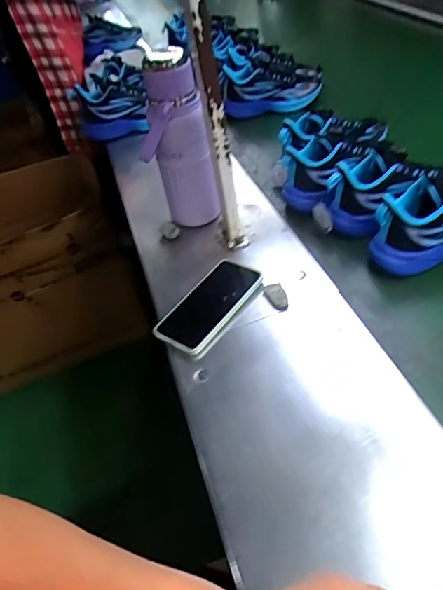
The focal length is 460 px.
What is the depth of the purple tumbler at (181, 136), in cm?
67.7
